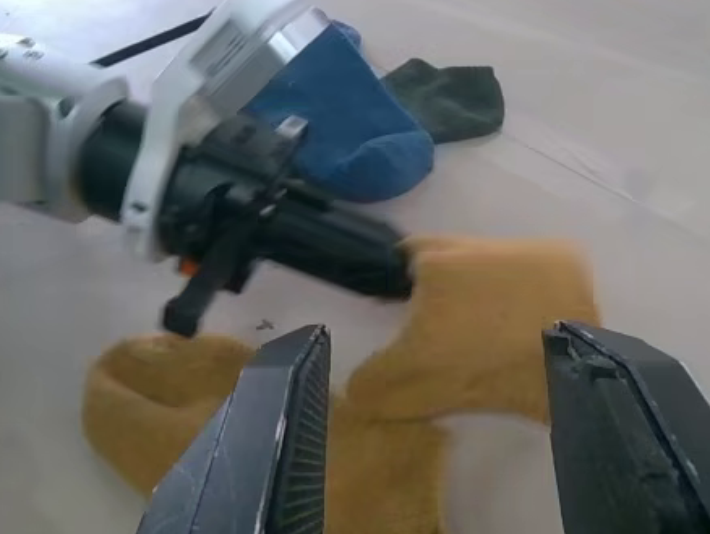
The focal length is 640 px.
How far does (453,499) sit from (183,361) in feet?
0.39

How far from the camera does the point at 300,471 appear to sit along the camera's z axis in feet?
0.23

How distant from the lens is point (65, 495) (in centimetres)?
23.8

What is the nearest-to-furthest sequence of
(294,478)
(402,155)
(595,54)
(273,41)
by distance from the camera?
(294,478)
(273,41)
(402,155)
(595,54)

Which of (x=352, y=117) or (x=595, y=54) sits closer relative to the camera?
(x=352, y=117)

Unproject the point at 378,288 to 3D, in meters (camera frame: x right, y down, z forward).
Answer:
(0.009, 0.008, 0.239)

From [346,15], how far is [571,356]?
49.9cm

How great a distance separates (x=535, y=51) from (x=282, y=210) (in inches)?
13.25

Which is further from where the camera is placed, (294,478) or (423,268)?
(423,268)

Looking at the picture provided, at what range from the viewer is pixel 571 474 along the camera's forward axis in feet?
0.27

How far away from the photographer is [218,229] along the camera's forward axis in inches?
9.27

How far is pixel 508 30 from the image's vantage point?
51.5 centimetres

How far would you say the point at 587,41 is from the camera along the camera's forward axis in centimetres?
50.3

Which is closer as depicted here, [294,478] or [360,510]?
[294,478]

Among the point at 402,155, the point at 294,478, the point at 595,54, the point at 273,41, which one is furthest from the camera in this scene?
the point at 595,54

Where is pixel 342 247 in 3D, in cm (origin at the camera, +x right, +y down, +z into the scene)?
(-0.4, -0.7, 23.6)

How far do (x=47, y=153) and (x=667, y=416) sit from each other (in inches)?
9.29

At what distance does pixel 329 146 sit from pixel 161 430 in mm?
186

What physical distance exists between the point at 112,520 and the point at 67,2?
490 mm

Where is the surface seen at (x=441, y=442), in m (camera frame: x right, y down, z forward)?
(0.033, 0.066, 0.238)

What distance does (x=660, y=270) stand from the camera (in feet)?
1.05

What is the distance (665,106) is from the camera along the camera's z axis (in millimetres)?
436

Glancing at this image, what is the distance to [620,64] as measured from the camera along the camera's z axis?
478 mm
